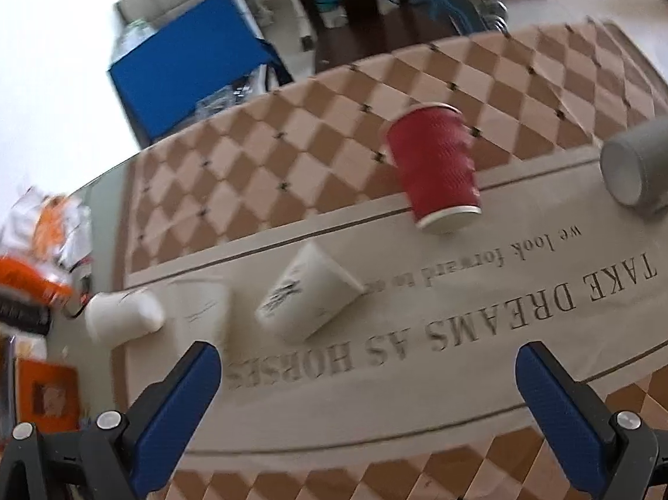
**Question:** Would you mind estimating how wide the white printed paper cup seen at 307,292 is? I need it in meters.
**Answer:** 0.066 meters

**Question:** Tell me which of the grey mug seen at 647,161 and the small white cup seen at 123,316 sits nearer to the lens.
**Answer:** The grey mug

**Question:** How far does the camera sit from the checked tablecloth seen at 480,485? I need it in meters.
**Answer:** 0.276 meters

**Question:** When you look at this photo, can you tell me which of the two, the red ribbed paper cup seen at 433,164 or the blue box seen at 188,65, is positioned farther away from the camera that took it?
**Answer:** The blue box

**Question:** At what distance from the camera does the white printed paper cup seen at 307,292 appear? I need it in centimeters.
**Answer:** 32.5 centimeters

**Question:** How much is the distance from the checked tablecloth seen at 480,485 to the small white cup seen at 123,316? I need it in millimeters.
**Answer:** 452 millimeters

